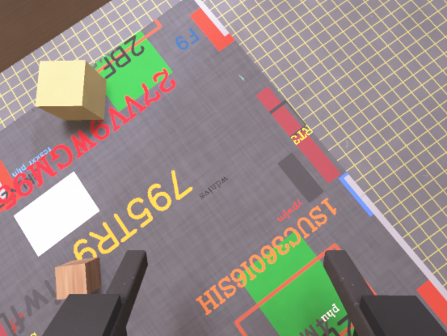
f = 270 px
Q: depth check: the block at <77, 277> beyond the spot at <131, 138>?
A: nope
Q: From this vantage point, how far off is the cube at <71, 90> in centimeters?
A: I'd estimate 23.2 centimetres.
Q: Estimate how far from the lens the spot at <319, 254> is. Use centimeters.
A: It's 25.4 centimetres away.
Q: Depth reading at the spot at <86, 279> in centimeters?
A: Close to 22.9 centimetres.
Q: What depth would a depth sensor at the camera report for the spot at <59, 251> in centimeters?
A: It's 25.9 centimetres away.
Q: What depth would a depth sensor at the camera report for the spot at <0, 309> in centimeters?
A: Roughly 25.3 centimetres from the viewpoint.
